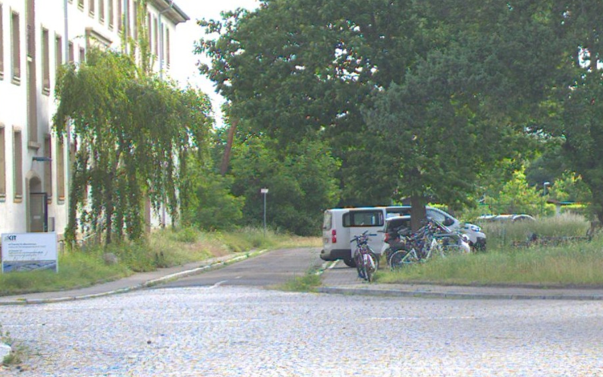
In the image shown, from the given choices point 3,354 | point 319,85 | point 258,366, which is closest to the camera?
point 258,366

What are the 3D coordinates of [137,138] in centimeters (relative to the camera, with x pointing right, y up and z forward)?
(-542, 163, 7619)

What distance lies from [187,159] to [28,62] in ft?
30.9

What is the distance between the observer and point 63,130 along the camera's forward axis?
242ft

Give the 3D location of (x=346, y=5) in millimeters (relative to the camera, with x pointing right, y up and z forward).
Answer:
(1199, 4774, 60435)

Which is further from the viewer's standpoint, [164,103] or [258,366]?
[164,103]

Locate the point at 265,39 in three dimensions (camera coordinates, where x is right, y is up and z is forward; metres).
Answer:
(-0.99, 4.08, 63.14)

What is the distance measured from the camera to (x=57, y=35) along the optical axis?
72.5 meters

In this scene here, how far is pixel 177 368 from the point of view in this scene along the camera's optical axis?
74.5ft

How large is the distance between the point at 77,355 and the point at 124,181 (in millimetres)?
48637

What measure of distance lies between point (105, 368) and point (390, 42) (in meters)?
37.6

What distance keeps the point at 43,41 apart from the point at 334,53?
12115 mm

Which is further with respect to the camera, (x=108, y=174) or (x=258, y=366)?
(x=108, y=174)

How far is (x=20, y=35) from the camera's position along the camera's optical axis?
66314mm

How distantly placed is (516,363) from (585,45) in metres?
24.2

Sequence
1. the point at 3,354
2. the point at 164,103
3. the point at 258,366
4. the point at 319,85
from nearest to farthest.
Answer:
1. the point at 258,366
2. the point at 3,354
3. the point at 319,85
4. the point at 164,103

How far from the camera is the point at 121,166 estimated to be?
73828 millimetres

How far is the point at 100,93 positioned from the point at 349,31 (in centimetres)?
1475

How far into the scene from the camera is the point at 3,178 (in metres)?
63.3

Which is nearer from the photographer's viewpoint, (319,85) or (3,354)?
(3,354)

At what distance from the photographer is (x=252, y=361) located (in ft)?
76.2

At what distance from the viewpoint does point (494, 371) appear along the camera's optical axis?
2128 centimetres

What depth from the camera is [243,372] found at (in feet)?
70.9
